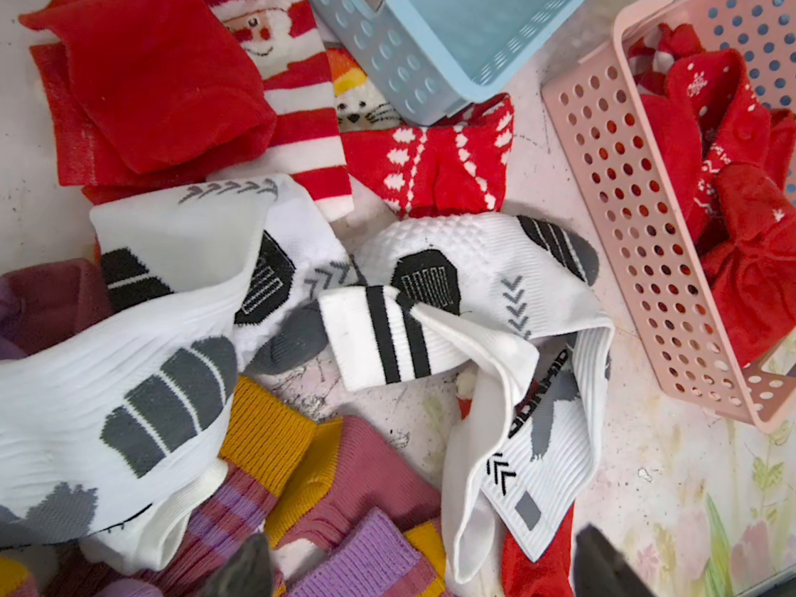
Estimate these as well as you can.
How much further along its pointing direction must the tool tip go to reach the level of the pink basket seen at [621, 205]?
approximately 27.4 cm
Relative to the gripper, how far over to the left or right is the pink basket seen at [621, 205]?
14.4 cm right
